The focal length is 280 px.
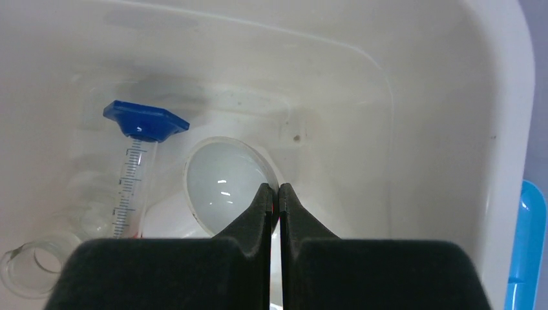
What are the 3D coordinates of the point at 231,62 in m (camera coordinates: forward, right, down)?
(0.162, -0.028, -0.056)

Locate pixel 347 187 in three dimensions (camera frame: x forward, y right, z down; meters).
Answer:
(0.264, 0.064, 0.027)

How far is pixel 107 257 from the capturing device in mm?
33

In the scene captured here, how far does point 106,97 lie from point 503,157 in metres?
0.246

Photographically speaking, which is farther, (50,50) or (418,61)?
(50,50)

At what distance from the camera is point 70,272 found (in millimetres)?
32

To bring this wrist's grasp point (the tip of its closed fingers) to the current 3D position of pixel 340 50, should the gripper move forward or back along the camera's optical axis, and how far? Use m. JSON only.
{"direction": "back", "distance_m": 0.032}

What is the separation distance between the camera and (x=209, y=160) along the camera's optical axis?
0.517 ft

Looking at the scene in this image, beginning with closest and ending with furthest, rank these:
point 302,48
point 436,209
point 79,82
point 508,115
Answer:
1. point 508,115
2. point 436,209
3. point 302,48
4. point 79,82

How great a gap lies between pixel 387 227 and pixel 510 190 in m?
0.057

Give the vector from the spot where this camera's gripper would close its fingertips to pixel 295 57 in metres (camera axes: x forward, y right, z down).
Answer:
(-0.014, 0.009, -0.065)

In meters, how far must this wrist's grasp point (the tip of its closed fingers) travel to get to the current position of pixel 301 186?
0.106

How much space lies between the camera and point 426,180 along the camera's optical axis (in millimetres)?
106

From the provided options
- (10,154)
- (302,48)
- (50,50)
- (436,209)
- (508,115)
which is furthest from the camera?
(10,154)

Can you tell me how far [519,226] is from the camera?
0.296 metres

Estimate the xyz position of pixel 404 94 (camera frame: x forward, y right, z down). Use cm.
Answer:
(11.3, 5.1, -2.6)

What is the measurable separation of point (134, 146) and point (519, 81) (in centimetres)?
22.5

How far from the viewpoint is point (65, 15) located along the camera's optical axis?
10.8 centimetres

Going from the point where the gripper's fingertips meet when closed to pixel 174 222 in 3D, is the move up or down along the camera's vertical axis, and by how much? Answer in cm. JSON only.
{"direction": "down", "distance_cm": 3.7}

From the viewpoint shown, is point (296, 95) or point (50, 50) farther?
point (296, 95)

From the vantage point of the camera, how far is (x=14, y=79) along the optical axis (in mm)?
150

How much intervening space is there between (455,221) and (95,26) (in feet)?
0.524

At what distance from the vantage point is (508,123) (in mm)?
79

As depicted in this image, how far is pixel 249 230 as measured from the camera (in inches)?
3.27

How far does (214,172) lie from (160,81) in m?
0.104

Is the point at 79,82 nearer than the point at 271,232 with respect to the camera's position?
No

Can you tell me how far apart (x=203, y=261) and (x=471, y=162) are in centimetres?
8.9
